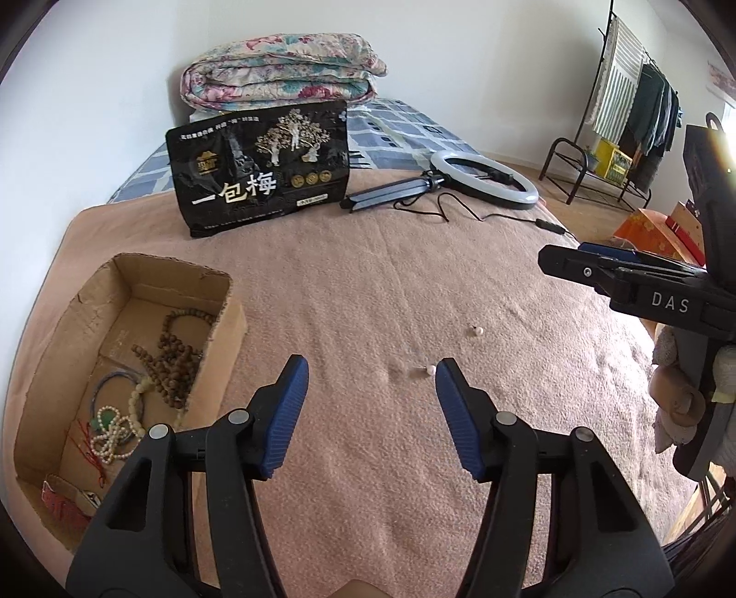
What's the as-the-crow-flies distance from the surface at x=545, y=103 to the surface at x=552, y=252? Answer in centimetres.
Approximately 213.8 centimeters.
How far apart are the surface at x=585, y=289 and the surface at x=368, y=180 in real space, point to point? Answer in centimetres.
Roughly 40.0 centimeters.
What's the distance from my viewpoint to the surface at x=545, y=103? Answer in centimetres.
I'd say 139.3 centimeters.
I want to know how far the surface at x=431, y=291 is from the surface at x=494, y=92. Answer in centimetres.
Just about 177.7 centimeters.
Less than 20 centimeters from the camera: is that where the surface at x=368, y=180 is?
No.
